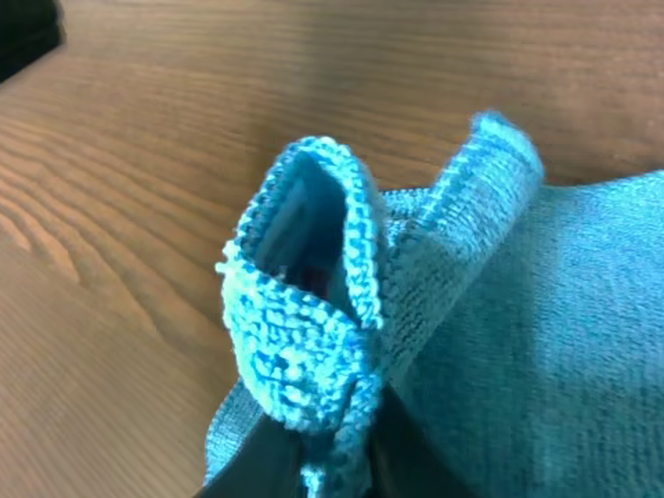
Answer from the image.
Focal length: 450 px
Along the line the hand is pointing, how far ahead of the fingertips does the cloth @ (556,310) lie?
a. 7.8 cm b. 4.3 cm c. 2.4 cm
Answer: b
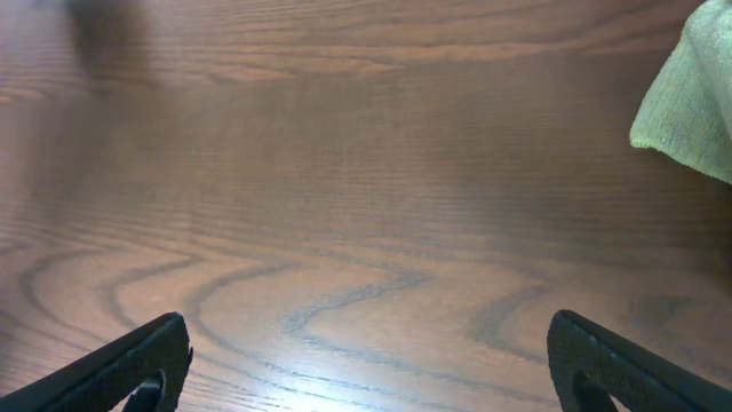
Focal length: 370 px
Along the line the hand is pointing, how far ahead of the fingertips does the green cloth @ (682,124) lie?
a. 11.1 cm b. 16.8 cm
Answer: b
